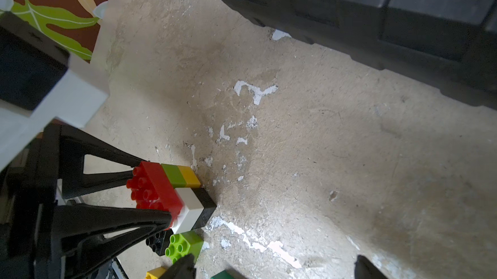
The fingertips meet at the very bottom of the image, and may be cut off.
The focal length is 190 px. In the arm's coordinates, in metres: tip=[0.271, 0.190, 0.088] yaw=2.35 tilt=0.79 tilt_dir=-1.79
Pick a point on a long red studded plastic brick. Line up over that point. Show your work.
Long red studded plastic brick: pixel (153, 193)
Spot straight below the gripper: (317, 237)
Gap right in the image ≈ -0.138 m
Gap up in the image ≈ 0.034 m
Image right, in the arm's axes = (cos(yaw), sin(yaw)) = (cos(2.35), sin(2.35)) = (-0.703, 0.711)
Image up, in the arm's axes = (-sin(yaw), cos(yaw)) = (-0.711, -0.703)
Move = gap right × image right + gap up × image up = -0.138 × (-0.703, 0.711) + 0.034 × (-0.711, -0.703) = (0.073, -0.122) m
Target = tip + move = (0.271, 0.190) + (0.073, -0.122) = (0.344, 0.068) m
Length of the move = √(0.073² + (-0.122)²) = 0.142 m
Lined up before moving (within 0.02 m)? 0.142 ≥ 0.02, so no
